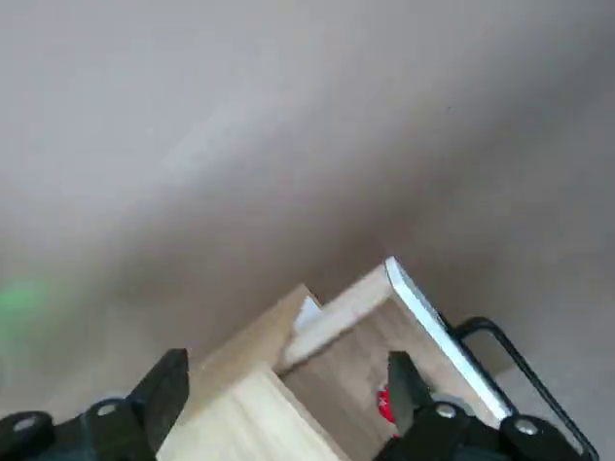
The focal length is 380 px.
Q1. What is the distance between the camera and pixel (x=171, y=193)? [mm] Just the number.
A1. 486

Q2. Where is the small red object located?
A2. The small red object is inside the open wooden drawer, next to a black gripper finger.

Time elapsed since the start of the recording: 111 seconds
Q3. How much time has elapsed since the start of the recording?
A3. 111 seconds

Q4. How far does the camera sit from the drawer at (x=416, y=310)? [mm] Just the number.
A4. 281

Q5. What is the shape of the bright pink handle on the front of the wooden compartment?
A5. The handle is black rather than bright pink, and it has a bent bar shape.

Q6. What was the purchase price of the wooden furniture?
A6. The price of the wooden furniture cannot be determined from the photo.

